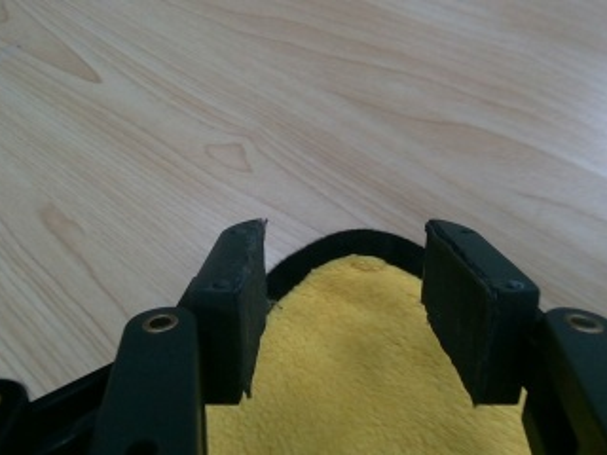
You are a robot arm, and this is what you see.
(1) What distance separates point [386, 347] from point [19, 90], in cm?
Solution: It comes to 18.5 centimetres.
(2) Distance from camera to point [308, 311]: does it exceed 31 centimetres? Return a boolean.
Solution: false
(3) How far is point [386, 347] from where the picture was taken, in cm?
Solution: The camera is 12.1 centimetres from point [386, 347].
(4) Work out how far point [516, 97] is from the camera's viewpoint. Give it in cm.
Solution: It's about 16.1 centimetres away.
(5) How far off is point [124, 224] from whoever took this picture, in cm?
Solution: I'd estimate 14.5 centimetres.
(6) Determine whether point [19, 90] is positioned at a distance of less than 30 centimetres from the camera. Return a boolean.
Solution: true
